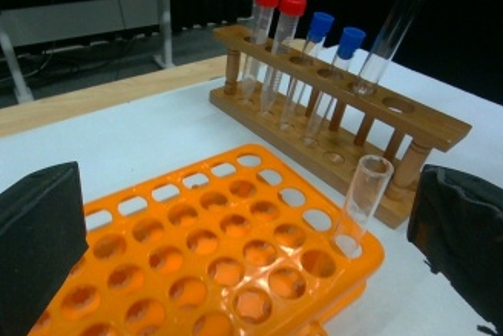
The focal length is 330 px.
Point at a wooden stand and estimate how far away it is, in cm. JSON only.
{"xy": [437, 131], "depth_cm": 21.4}
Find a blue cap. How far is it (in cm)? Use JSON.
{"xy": [353, 36], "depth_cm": 24.2}
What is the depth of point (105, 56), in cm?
194.4
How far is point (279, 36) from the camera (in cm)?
29.2
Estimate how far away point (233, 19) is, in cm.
253.9
